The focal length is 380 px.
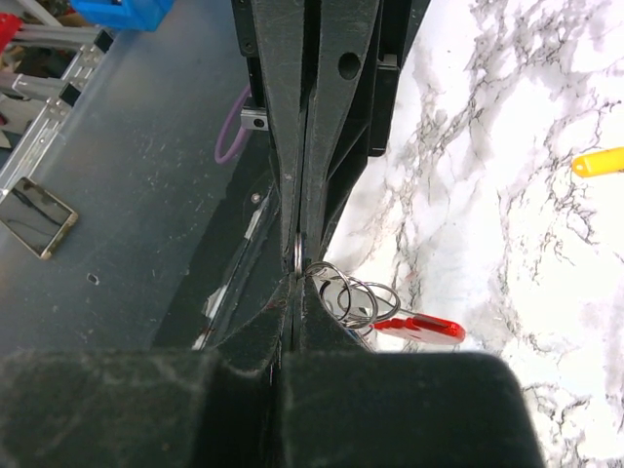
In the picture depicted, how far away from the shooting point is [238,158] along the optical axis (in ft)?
1.59

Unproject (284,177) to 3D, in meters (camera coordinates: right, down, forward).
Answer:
(-0.012, -0.022, 0.148)

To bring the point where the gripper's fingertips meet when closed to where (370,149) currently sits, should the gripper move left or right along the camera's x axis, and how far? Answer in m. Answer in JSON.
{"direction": "right", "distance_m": 0.035}

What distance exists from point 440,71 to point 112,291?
47.3cm

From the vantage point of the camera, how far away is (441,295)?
348 mm

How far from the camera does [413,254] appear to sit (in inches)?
14.55

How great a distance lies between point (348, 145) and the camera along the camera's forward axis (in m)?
0.17

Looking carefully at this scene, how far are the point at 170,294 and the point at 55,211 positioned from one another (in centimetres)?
25.6

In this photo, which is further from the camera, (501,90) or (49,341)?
(49,341)

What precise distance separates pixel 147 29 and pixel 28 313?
0.48 m

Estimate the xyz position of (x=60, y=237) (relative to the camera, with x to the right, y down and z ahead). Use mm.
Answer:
(-357, 2, 533)

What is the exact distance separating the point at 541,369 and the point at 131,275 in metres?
0.45

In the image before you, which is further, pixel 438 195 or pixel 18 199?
pixel 18 199

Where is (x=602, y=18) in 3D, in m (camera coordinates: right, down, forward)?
(0.298, -0.226, 0.393)

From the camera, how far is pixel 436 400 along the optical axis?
31 mm

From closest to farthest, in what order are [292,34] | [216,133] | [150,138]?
[292,34] → [216,133] → [150,138]

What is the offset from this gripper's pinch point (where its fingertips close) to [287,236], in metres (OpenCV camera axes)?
(-0.005, -0.020, 0.002)

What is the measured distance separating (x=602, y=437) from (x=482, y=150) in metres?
0.26

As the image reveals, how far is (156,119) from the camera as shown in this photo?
56.5 cm

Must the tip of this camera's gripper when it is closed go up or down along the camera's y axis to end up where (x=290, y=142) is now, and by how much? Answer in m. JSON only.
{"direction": "up", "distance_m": 0.055}

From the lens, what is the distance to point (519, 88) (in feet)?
1.30

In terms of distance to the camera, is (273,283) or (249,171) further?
(249,171)

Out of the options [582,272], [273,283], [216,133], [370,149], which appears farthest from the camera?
[216,133]

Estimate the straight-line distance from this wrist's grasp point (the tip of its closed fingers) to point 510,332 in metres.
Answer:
0.25

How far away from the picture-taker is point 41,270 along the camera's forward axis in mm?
530

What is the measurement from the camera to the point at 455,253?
1.172 ft
